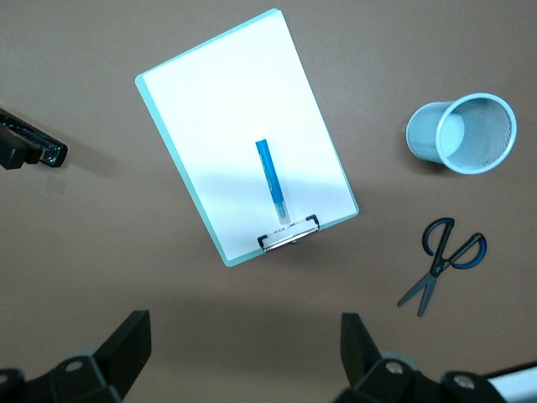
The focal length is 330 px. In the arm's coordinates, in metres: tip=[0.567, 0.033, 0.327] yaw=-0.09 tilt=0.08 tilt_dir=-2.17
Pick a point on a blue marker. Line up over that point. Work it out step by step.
Blue marker: at (262, 144)
Where the gripper would land: (269, 203)
Error right in the image ≈ -0.009 m
Error up in the image ≈ 0.087 m
Image right, in the arm's axes = (cos(yaw), sin(yaw)) = (cos(-0.09), sin(-0.09)) = (0.996, -0.090)
Image up, in the arm's axes = (-sin(yaw), cos(yaw)) = (0.090, 0.996)
Move = error right · image right + error up · image up = -0.009 · (0.996, -0.090) + 0.087 · (0.090, 0.996) = (-0.001, 0.087) m
Target = tip + move = (0.567, 0.033) + (-0.001, 0.087) = (0.566, 0.120) m
Length of the move = √((-0.001)² + 0.087²) = 0.087 m
Lined up before moving (within 0.02 m)? 0.087 ≥ 0.02, so no
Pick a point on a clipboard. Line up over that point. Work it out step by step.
Clipboard: at (237, 90)
Where the gripper would land: (269, 203)
Error right in the image ≈ -0.042 m
Error up in the image ≈ 0.162 m
Image right, in the arm's axes = (cos(yaw), sin(yaw)) = (cos(-0.09), sin(-0.09)) = (0.996, -0.090)
Image up, in the arm's axes = (-sin(yaw), cos(yaw)) = (0.090, 0.996)
Move = error right · image right + error up · image up = -0.042 · (0.996, -0.090) + 0.162 · (0.090, 0.996) = (-0.027, 0.165) m
Target = tip + move = (0.567, 0.033) + (-0.027, 0.165) = (0.540, 0.198) m
Length of the move = √((-0.027)² + 0.165²) = 0.167 m
Lined up before moving (within 0.02 m)? 0.167 ≥ 0.02, so no
